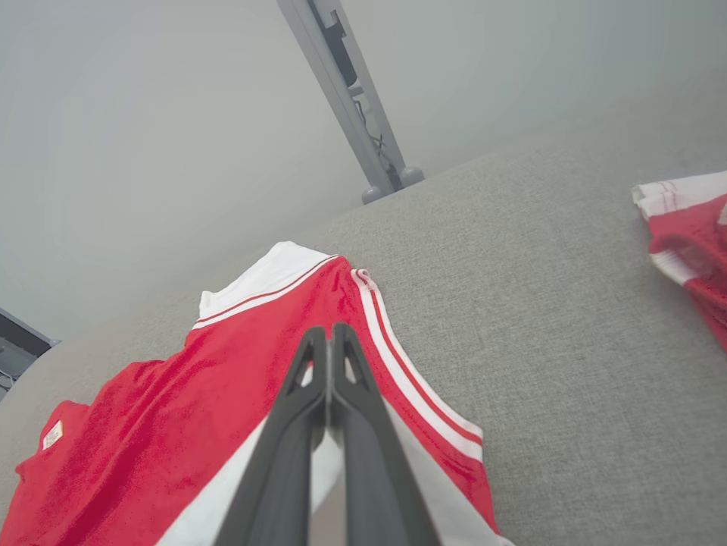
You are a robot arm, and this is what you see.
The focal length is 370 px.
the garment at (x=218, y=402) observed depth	9.8 inches
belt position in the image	not found
